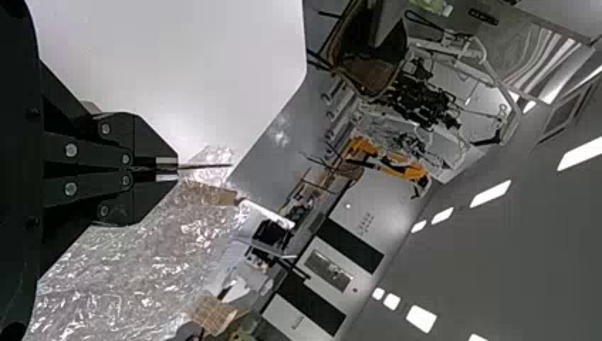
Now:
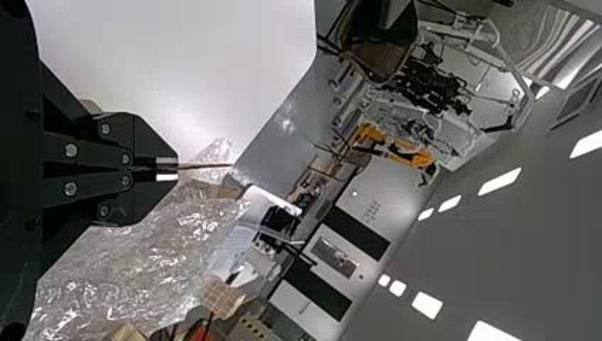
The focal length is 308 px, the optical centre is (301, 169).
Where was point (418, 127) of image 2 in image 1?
[409, 140]
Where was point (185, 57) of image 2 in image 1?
[178, 78]
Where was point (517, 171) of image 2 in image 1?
[507, 183]
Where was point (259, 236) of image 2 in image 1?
[251, 250]
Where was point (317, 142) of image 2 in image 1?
[310, 155]
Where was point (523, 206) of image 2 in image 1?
[513, 218]
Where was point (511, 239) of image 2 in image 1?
[503, 251]
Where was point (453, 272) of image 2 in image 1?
[447, 284]
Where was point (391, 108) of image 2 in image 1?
[383, 122]
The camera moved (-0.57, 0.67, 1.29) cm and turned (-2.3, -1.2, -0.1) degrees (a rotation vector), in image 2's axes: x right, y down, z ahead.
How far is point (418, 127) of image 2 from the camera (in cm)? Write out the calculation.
In image 1: (409, 140)
Lens distortion: small
Without the rotation = (409, 140) rotated by (2.3, 1.2, 0.1) degrees = (417, 127)
Parallax in x = 417 - 418 = -1 px, too small to triangulate
Depth: about 398.2 cm
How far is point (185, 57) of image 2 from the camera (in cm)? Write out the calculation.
In image 1: (178, 78)
Lens distortion: small
Without the rotation = (178, 78) rotated by (2.3, 1.2, 0.1) degrees = (184, 65)
Parallax in y = 65 - 57 = 8 px, too small to triangulate
Depth: about 38.6 cm
